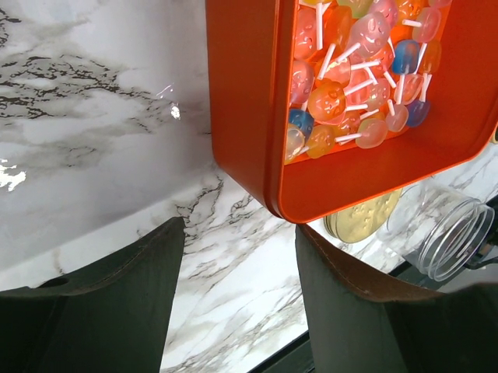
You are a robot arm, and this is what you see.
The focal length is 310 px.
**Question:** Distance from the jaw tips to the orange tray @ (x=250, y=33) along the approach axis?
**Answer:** The orange tray @ (x=250, y=33): 1.2 in.

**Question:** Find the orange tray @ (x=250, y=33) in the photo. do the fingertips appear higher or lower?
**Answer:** The fingertips are lower in the photo.

